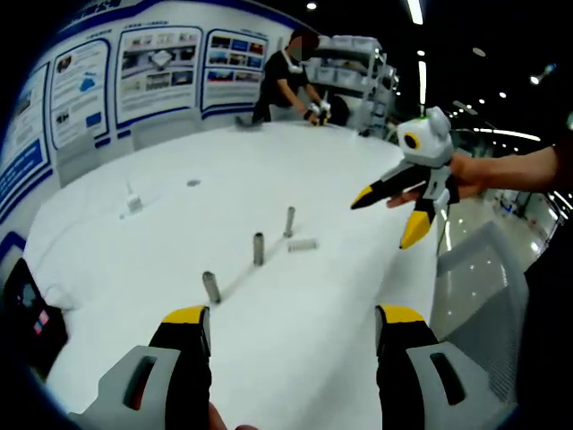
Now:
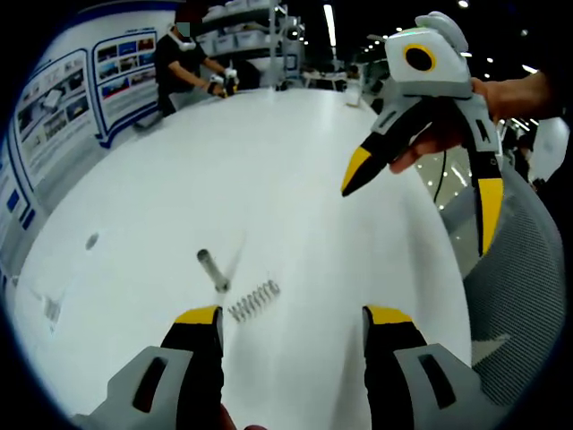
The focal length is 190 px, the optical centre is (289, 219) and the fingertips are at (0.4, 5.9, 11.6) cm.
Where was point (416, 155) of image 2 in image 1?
[403, 200]
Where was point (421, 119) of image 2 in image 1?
[414, 178]
